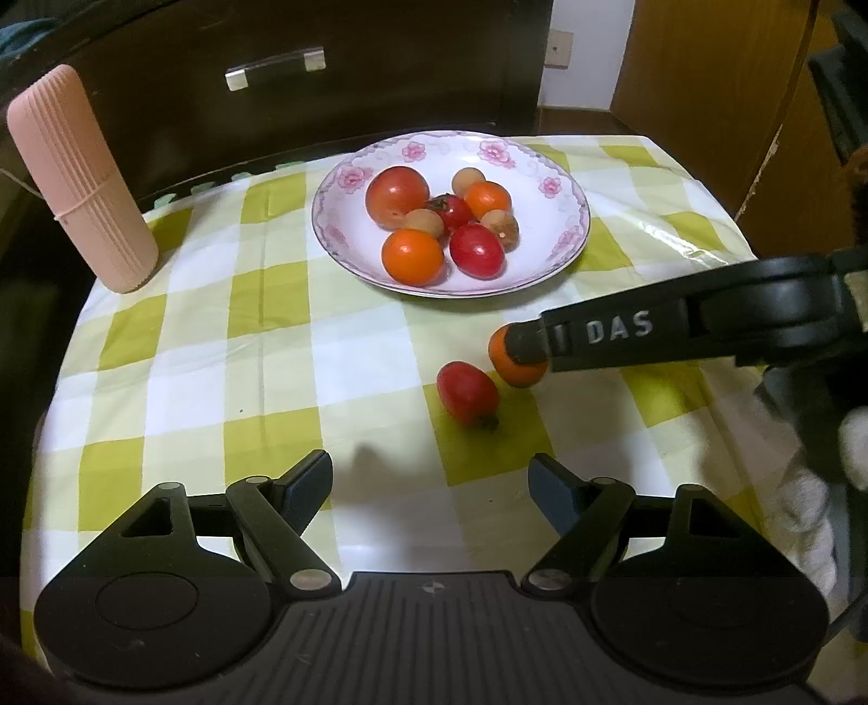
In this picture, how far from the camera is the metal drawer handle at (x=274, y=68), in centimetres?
26.8 centimetres
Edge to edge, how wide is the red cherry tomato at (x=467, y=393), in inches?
1.2 inches
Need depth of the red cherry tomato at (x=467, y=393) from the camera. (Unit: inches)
7.6 inches
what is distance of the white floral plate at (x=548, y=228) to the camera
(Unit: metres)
0.263 metres
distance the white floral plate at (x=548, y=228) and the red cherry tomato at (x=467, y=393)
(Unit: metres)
0.145 metres
